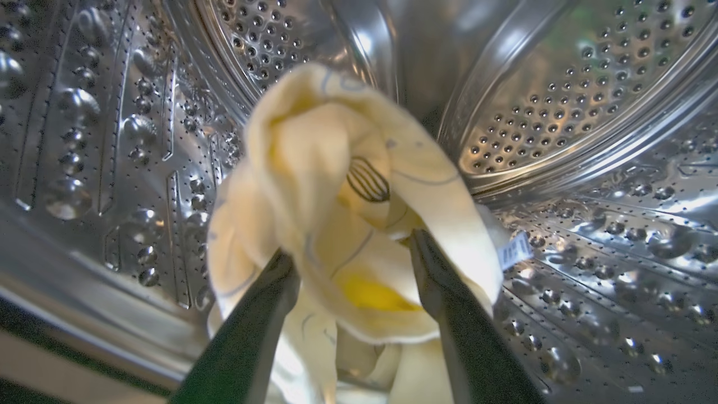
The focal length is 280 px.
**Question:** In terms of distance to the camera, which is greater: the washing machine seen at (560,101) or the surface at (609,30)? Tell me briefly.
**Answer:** The washing machine seen at (560,101) is further.

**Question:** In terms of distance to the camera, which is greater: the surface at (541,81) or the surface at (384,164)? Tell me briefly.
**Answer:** The surface at (541,81) is further.

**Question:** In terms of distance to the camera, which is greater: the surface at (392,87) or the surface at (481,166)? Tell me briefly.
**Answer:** The surface at (481,166) is further.

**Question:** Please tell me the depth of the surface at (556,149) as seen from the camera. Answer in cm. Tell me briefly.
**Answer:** It's 30.8 centimetres away.

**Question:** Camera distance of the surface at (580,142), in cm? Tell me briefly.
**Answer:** 29.5 centimetres from the camera.

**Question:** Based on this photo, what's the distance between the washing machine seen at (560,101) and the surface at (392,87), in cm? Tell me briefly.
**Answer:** Straight line: 17.4 centimetres.

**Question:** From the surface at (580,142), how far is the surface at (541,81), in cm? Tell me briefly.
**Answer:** Looks like 8.6 centimetres.

